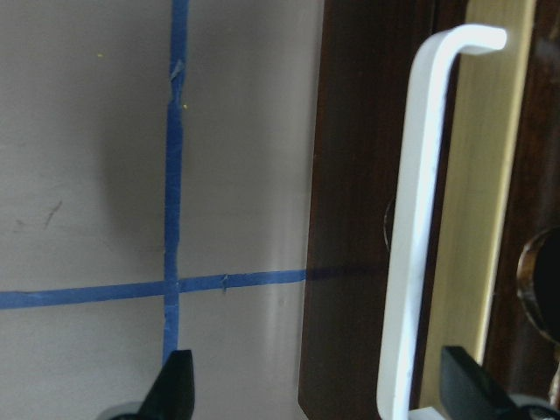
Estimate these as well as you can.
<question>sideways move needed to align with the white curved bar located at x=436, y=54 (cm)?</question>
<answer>right by 4</answer>
